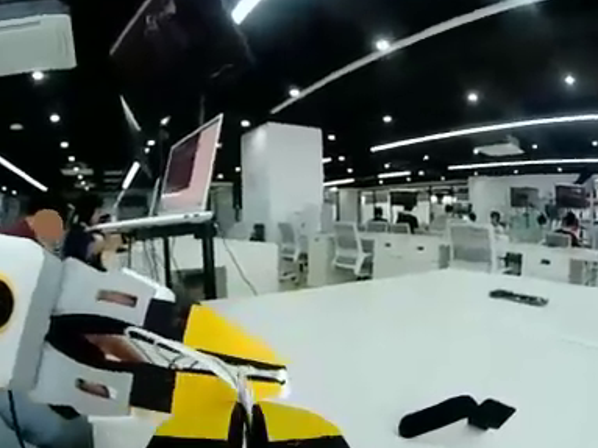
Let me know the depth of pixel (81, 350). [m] 0.150m
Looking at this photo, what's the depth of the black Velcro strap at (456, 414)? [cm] 20.2cm
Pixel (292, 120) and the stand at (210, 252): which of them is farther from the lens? pixel (292, 120)
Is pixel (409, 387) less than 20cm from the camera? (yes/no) no
